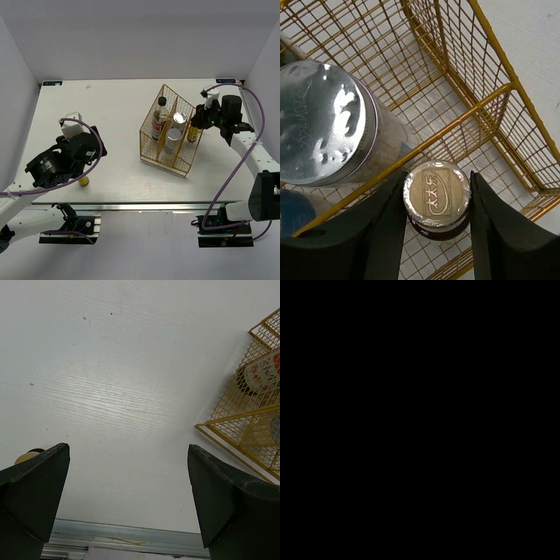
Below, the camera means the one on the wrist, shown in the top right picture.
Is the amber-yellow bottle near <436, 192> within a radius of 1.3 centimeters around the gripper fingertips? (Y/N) N.
